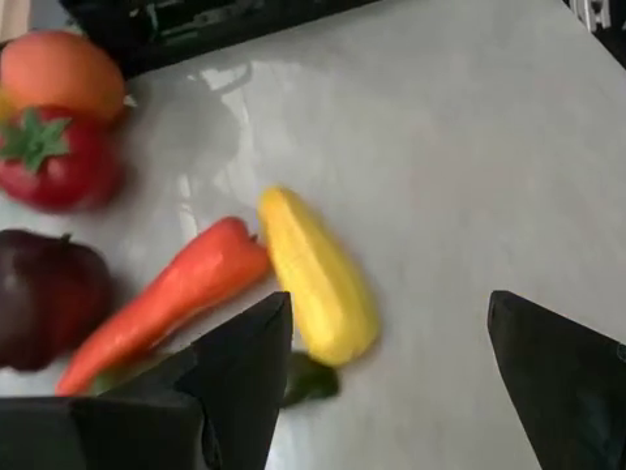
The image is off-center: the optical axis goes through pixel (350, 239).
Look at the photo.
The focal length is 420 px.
Input: Along the camera's axes (x right, y down, z forward), how many inches is the green pepper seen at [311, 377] from the gripper's fingertips in x, in y, and in z? Make each value positive if it lies on that axis's positive side of the fingertips.
Output: [-1.2, 2.1, 4.3]
Input: The corn's position minus the fingertip position, in camera axes x right, y down, z forward, units of inches: what is it?
Output: [-0.7, 0.6, 4.1]
